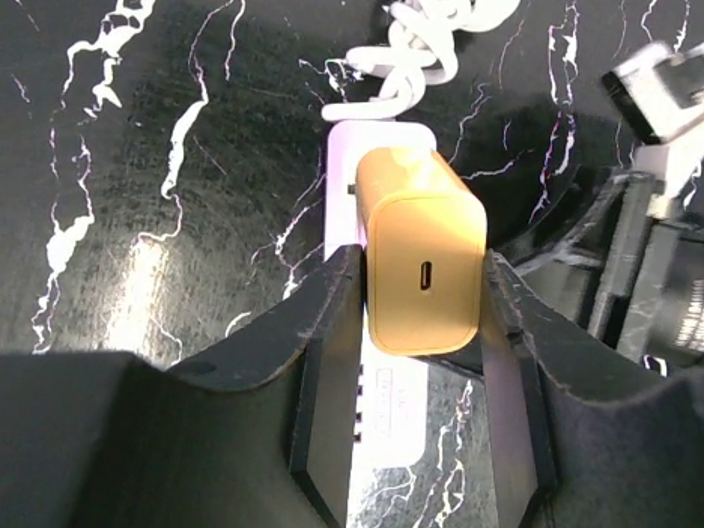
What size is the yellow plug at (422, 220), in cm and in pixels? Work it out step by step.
Actual size ≈ 5.6 cm
Edge pixels: (415, 147), (435, 354)
Apparent size = sqrt((435 - 415)^2 + (354 - 147)^2) = 208 px
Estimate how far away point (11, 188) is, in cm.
25.6
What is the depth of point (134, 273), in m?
0.269
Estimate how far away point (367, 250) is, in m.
0.133
